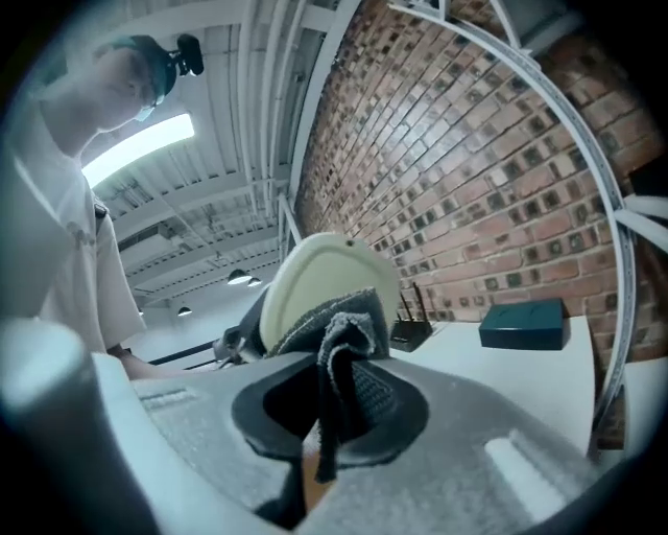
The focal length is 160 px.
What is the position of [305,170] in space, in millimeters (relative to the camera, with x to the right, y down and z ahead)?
(-312, -994, 1436)

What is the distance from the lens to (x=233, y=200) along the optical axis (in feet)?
7.25

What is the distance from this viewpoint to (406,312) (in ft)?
2.68

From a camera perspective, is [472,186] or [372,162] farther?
[372,162]

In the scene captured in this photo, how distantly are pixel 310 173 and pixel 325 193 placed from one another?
32.2cm

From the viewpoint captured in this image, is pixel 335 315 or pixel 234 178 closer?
pixel 335 315

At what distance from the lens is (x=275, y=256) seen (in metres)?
4.83

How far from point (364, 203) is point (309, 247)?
0.85 meters

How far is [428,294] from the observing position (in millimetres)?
665

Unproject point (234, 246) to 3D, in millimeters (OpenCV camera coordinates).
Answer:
(-2320, -525, 3227)

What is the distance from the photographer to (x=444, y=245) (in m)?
0.53

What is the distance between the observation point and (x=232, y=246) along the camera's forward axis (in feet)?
10.52

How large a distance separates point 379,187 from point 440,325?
2.321 feet

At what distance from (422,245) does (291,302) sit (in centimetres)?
66.1

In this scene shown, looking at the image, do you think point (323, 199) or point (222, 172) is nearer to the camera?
point (323, 199)

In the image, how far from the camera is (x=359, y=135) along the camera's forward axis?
2.244 feet

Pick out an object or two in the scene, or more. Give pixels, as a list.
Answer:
- grey cloth (349, 341)

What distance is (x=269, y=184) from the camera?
69.95 inches
